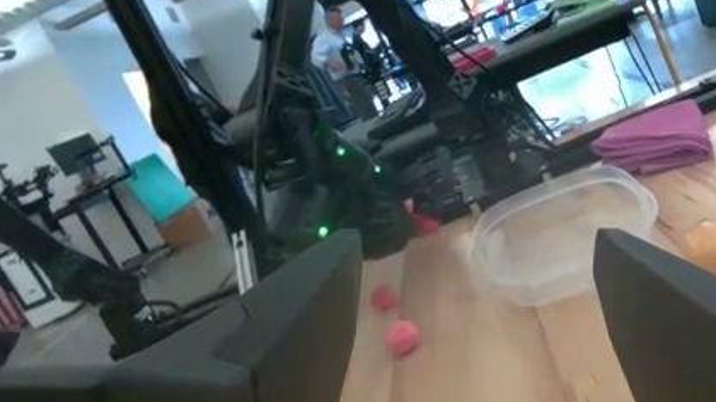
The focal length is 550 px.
I'm about to grab the purple cloth at (x=655, y=142). How wide is it?
The width across the purple cloth at (x=655, y=142) works out to 12.4 cm.

How far does the camera sit from the purple cloth at (x=655, y=142)?
In this image, the depth of the purple cloth at (x=655, y=142) is roughly 65.1 cm.

